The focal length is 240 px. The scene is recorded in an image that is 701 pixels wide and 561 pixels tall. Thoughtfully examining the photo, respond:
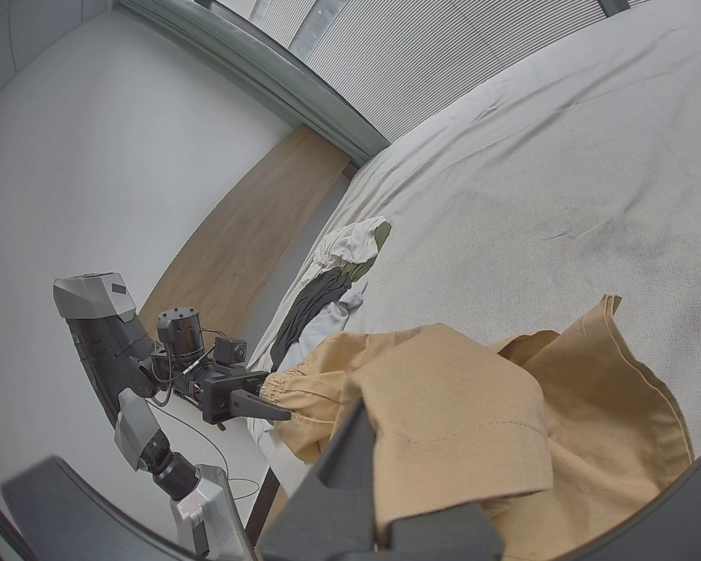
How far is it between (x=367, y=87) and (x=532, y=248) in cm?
133.1

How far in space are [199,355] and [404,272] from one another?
0.356 m

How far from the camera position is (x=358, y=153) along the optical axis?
1349 mm

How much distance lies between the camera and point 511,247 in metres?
0.258

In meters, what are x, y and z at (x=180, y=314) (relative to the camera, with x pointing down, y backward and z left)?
(0.045, -0.278, 0.224)

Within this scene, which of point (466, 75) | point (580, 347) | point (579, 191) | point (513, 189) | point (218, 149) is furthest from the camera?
point (218, 149)

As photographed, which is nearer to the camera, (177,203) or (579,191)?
(579,191)

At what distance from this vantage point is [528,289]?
215 millimetres

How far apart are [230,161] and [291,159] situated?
33.1 centimetres

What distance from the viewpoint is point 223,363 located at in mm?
278

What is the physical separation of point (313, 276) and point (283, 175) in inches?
29.79

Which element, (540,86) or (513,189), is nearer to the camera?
(513,189)

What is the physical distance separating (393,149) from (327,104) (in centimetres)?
46.8

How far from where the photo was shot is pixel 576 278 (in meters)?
0.170

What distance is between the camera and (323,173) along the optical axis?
1311mm

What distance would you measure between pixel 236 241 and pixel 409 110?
3.643 feet

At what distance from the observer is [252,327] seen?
3.335 ft

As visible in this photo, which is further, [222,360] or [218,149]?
[218,149]

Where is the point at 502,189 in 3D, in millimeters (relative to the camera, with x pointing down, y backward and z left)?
(-149, -320, -244)

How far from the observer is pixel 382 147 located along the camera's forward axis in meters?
1.275

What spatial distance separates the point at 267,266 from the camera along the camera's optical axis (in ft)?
3.506

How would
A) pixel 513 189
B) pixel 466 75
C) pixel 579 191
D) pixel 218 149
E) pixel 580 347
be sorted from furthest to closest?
pixel 218 149 > pixel 466 75 > pixel 513 189 > pixel 579 191 > pixel 580 347

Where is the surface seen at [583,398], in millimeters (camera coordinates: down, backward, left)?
(88, -110, -164)
